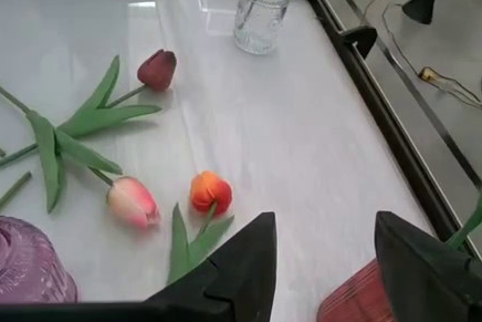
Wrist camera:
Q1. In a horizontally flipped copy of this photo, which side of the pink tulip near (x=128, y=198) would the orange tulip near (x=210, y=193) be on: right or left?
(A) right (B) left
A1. B

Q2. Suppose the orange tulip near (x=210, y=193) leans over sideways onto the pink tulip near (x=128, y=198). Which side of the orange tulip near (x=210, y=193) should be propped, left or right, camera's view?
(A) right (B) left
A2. B

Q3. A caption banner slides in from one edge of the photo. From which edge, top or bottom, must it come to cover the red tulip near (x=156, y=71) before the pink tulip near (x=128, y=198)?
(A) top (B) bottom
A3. A

